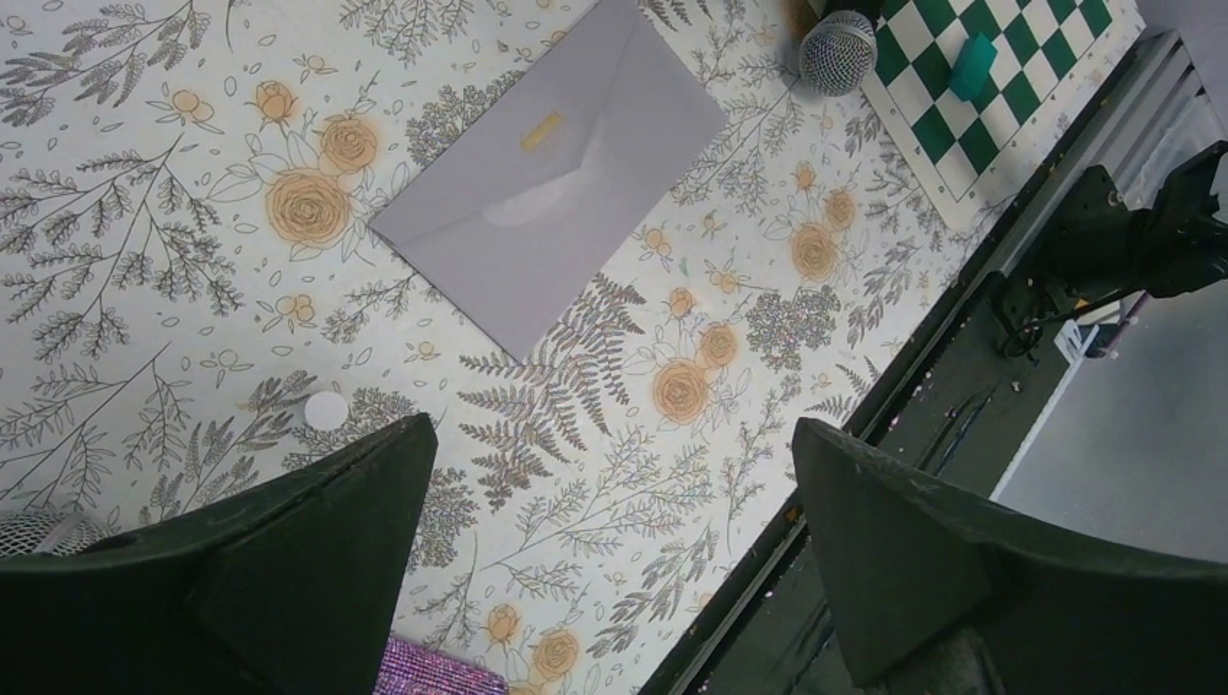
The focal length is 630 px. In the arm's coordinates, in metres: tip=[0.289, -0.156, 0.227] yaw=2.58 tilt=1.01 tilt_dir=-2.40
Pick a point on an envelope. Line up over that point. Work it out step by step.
Envelope: at (522, 209)
Spot straight below the gripper: (462, 415)
Offset right in the image ≈ 0.029 m
Offset up in the image ≈ 0.119 m
Image right, in the arm's axes = (cos(yaw), sin(yaw)) = (cos(2.58), sin(2.58)) = (-0.846, 0.533)
Image up, in the arm's axes = (-sin(yaw), cos(yaw)) = (-0.533, -0.846)
Move = offset right × image right + offset up × image up = 0.029 × (-0.846, 0.533) + 0.119 × (-0.533, -0.846) = (-0.088, -0.085) m
Goal = tip + move = (0.289, -0.156) + (-0.088, -0.085) = (0.201, -0.241) m
Distance to move = √((-0.088)² + (-0.085)²) = 0.122 m
Lined up to begin with (within 0.02 m)? 0.122 ≥ 0.02, so no
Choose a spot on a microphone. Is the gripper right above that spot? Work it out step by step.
Microphone: at (837, 51)
Spot straight below the gripper: (462, 415)
Offset right in the image ≈ 0.227 m
Offset up in the image ≈ 0.238 m
Image right, in the arm's axes = (cos(yaw), sin(yaw)) = (cos(2.58), sin(2.58)) = (-0.846, 0.533)
Image up, in the arm's axes = (-sin(yaw), cos(yaw)) = (-0.533, -0.846)
Move = offset right × image right + offset up × image up = 0.227 × (-0.846, 0.533) + 0.238 × (-0.533, -0.846) = (-0.319, -0.080) m
Goal = tip + move = (0.289, -0.156) + (-0.319, -0.080) = (-0.030, -0.236) m
Distance to move = √((-0.319)² + (-0.080)²) = 0.329 m
Lined up (within 0.02 m)? 0.329 ≥ 0.02, so no
